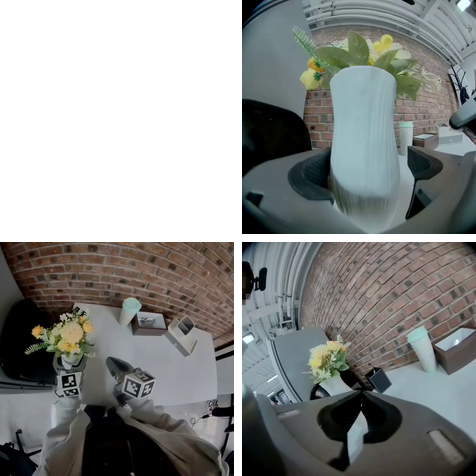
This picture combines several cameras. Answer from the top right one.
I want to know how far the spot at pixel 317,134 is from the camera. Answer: Roughly 0.466 m
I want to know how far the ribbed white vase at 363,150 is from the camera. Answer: Roughly 0.045 m
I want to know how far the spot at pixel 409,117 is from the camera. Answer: Roughly 0.480 m
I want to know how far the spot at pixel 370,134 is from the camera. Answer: Roughly 0.047 m
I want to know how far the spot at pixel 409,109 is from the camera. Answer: Roughly 0.487 m
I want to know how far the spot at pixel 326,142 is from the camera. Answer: Roughly 0.461 m
